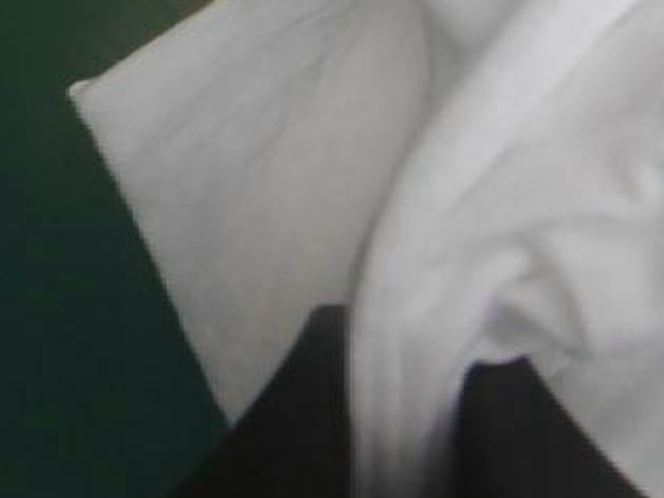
The surface at [528, 298] is how far from the surface at [357, 298]? approx. 0.020 metres
Work out how far the surface at [418, 385] is from the camera's viewpoint. approx. 0.107 metres
How far into the scene is the surface at [357, 298], counting from the camera? approx. 0.110 metres
From where the camera stands, is the surface at [534, 458] or the surface at [648, 91] closer? the surface at [534, 458]
Report the point-to-point distance between the surface at [336, 412] and the surface at [534, 458]. approx. 0.018 metres
Let me check the distance from the surface at [418, 385] to the surface at [648, 91]. approx. 0.044 metres
Tell me the distance from the viewpoint to the surface at [409, 353]. approx. 0.107 metres
Tell me the distance from the viewpoint to the surface at [528, 298]. approx. 0.116 metres
